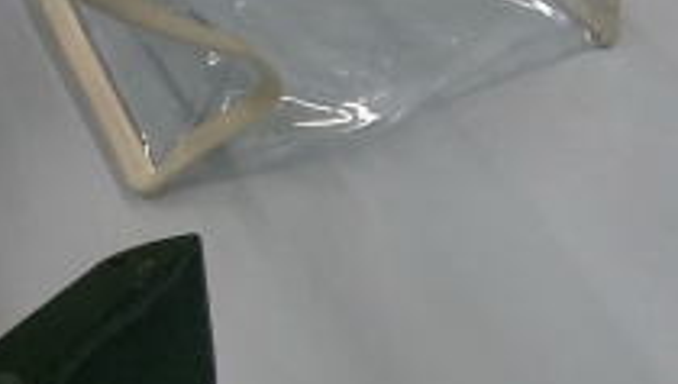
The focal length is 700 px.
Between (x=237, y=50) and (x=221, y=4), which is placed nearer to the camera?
(x=237, y=50)

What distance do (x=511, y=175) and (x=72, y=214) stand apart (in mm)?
179

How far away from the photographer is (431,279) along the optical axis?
0.278 meters

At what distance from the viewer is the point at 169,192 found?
0.297m

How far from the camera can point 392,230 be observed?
290 millimetres

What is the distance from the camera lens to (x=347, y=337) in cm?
26.4

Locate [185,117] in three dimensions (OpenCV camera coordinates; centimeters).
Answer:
(-6.3, -3.1, 31.7)

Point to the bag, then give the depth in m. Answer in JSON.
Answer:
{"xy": [314, 17], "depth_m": 0.357}

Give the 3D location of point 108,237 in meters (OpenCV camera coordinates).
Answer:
(-0.086, 0.018, 0.285)

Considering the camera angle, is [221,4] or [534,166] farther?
[221,4]

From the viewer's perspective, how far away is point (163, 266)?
84 millimetres

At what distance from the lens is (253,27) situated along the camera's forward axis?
0.351m

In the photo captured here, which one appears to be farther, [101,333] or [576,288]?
[576,288]

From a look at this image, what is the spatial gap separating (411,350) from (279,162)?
0.325 ft

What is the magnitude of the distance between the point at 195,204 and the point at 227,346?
2.46 inches

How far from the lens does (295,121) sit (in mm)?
320

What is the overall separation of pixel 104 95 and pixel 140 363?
25.4 cm

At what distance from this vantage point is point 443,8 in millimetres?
367
